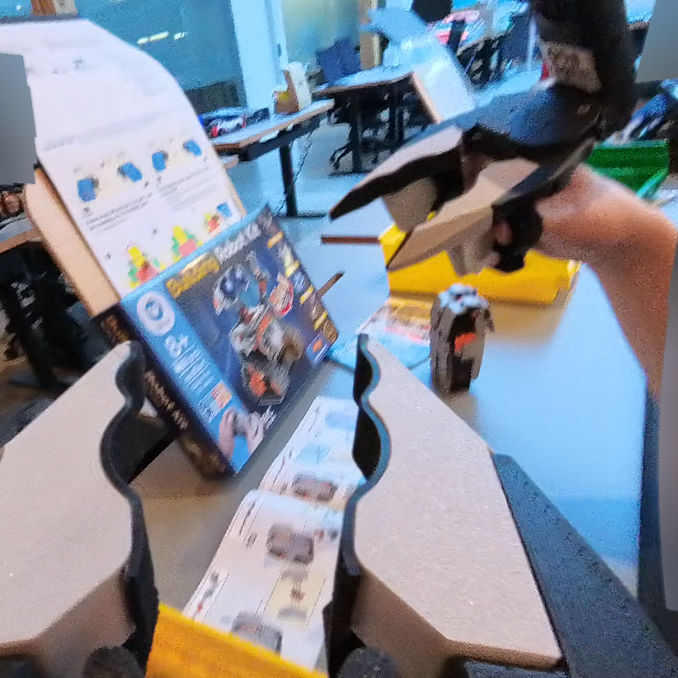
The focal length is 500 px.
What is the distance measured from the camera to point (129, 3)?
4.971m

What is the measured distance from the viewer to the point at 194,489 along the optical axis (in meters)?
0.547

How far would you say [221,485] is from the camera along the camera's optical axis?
0.552 m

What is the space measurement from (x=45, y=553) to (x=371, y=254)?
1094 mm

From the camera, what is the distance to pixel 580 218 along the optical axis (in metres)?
0.371

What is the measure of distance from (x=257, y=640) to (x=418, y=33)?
1.796 meters

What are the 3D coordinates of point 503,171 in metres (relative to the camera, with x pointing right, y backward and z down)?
(0.094, -0.336, -0.098)

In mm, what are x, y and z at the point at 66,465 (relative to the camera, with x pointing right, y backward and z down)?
(-48, -80, 22)

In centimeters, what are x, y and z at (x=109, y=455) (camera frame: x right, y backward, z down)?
(-4.2, -8.5, 2.1)

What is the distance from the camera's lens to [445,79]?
169.3 centimetres

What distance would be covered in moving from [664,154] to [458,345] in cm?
82.6

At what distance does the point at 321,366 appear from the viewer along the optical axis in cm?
75.6

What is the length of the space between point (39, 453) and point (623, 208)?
389 mm

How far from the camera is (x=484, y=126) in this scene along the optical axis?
1.196 feet

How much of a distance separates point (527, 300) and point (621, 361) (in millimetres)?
193

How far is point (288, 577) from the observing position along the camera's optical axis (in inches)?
17.20

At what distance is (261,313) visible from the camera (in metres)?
0.642

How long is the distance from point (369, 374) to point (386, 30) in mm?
1739
